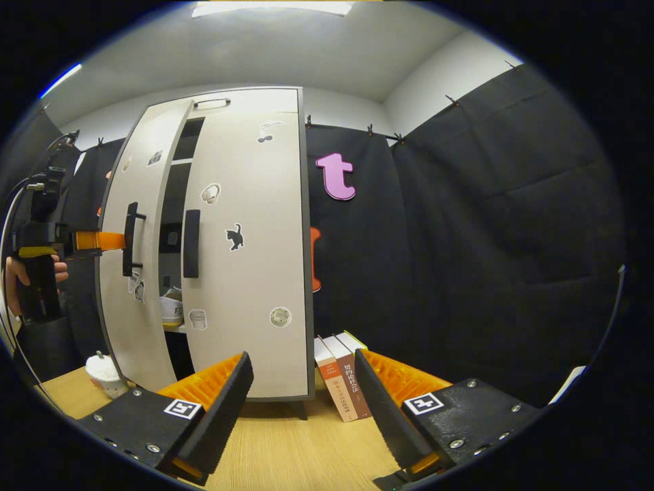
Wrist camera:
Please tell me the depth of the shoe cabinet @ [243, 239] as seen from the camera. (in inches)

15.9in.

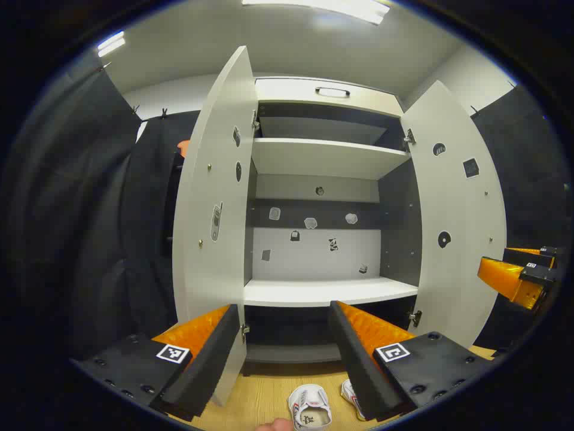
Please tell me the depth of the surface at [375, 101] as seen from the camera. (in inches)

17.4in.

